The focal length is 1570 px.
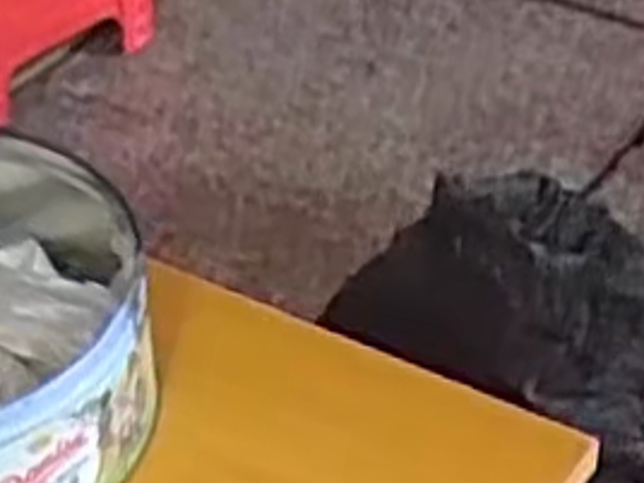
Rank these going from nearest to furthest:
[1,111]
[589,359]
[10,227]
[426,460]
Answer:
[426,460] → [10,227] → [589,359] → [1,111]

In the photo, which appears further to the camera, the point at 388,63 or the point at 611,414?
the point at 388,63

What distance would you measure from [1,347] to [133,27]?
1.160m

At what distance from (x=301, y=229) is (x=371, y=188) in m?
0.088

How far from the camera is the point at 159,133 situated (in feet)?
5.040

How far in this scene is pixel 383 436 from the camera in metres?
0.586

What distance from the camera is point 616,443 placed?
0.977m

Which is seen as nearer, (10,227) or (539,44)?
(10,227)

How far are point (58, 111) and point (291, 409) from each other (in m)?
0.996

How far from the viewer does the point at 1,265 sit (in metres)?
0.640

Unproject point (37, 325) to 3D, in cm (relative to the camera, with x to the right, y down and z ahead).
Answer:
(-9.9, 2.9, 54.1)

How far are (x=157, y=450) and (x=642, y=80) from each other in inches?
44.15

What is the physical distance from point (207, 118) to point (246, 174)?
98 mm

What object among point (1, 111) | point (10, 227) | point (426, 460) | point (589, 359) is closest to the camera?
point (426, 460)

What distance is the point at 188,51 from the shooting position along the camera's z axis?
1.682 meters

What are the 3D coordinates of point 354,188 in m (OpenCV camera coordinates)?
(0.030, -0.050, 1.513)

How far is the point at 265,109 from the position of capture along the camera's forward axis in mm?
1583

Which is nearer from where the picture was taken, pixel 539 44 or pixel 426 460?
pixel 426 460

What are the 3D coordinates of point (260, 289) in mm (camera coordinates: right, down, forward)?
(-57, 44, 1447)

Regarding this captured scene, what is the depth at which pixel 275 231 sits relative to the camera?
1.463 m

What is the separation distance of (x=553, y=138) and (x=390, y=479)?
1.023m

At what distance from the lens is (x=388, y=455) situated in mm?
580

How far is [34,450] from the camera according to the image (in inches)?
20.66
